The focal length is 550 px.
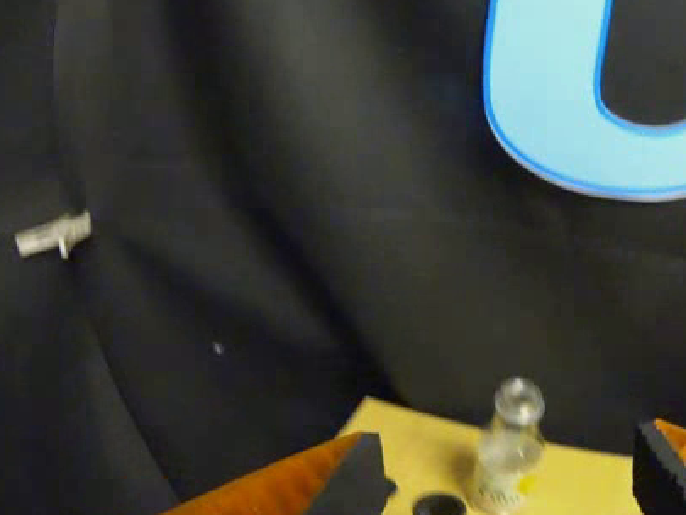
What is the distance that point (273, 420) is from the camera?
2.852 ft

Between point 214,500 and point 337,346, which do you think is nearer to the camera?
point 214,500

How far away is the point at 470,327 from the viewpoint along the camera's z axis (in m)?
0.610

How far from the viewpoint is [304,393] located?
80.0 centimetres

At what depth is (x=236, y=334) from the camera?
2.552 ft

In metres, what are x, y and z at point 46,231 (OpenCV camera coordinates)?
(-0.400, -0.026, 0.646)

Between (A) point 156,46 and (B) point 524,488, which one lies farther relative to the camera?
(A) point 156,46

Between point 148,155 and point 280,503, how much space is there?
628 mm

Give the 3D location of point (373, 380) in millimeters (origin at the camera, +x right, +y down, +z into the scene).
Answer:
(35, 190, 726)

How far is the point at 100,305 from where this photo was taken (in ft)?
2.459

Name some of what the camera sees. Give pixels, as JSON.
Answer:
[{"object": "small glass bottle", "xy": [507, 444]}]

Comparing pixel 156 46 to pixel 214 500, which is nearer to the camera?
pixel 214 500

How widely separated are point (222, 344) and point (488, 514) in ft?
1.532

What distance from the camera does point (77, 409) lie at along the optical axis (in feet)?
2.432

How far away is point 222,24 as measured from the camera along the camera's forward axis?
0.546 meters

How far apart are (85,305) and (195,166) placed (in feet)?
0.971

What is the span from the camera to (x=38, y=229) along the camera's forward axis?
0.641 m

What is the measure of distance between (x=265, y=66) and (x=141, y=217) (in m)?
0.297
